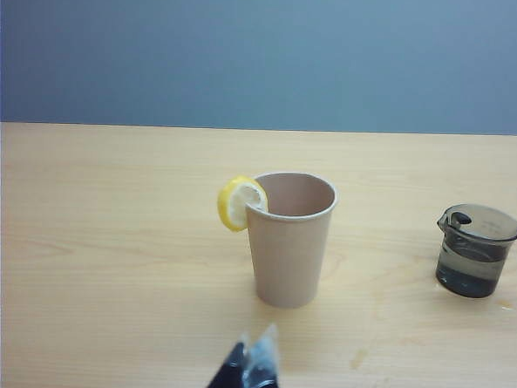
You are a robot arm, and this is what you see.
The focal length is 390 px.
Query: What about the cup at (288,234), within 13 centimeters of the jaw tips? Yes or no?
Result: No
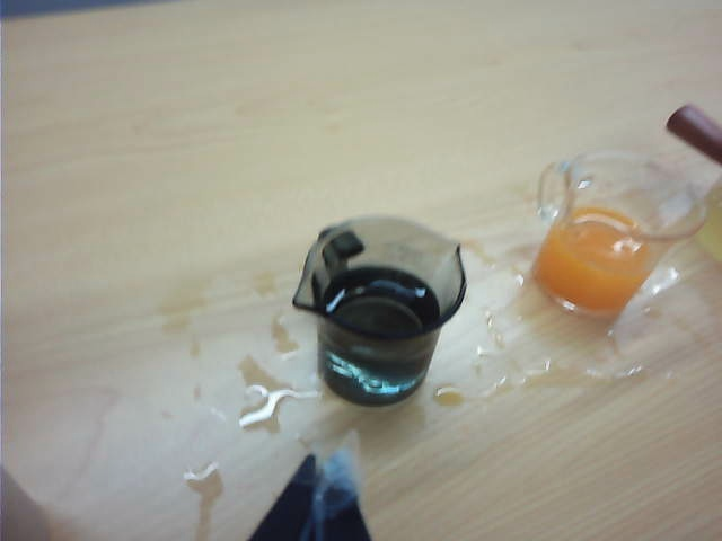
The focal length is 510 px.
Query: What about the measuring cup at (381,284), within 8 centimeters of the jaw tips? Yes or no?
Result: No
